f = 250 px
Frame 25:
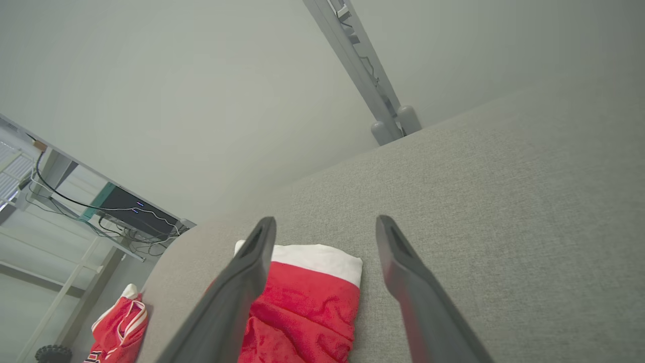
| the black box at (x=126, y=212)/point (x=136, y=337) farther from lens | the black box at (x=126, y=212) |
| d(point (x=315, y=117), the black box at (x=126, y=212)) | 136 centimetres |
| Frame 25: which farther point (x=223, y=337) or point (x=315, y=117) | point (x=315, y=117) |
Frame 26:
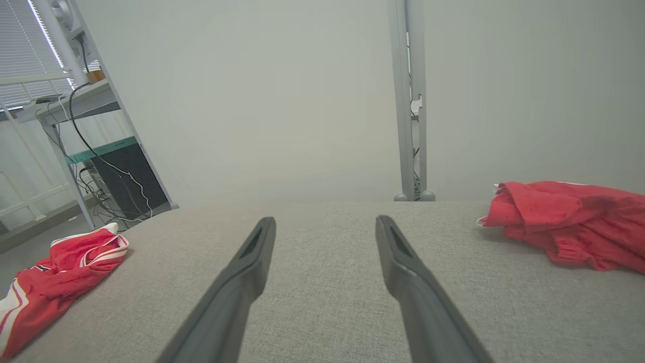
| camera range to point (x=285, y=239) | 38 centimetres |
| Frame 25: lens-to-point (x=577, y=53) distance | 45 centimetres |
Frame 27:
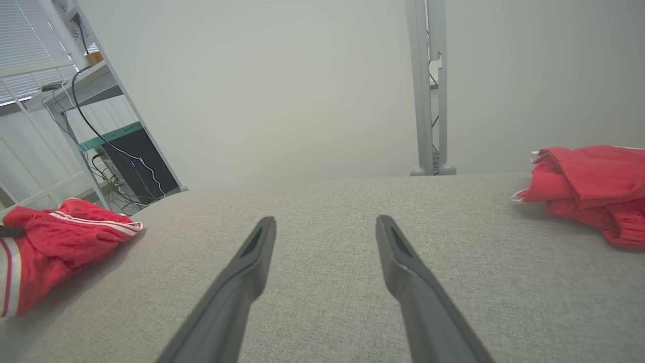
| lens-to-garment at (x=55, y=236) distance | 32 centimetres |
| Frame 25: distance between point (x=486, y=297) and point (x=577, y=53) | 59 centimetres |
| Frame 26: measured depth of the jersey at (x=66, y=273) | 34 centimetres |
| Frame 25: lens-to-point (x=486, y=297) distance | 17 centimetres |
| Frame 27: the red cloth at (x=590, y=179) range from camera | 19 centimetres |
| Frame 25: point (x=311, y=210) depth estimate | 35 centimetres |
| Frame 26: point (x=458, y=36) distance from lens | 52 centimetres |
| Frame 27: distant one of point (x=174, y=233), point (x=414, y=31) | point (x=414, y=31) |
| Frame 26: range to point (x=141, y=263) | 40 centimetres |
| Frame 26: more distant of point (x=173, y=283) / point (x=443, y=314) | point (x=173, y=283) |
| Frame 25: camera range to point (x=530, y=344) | 14 centimetres |
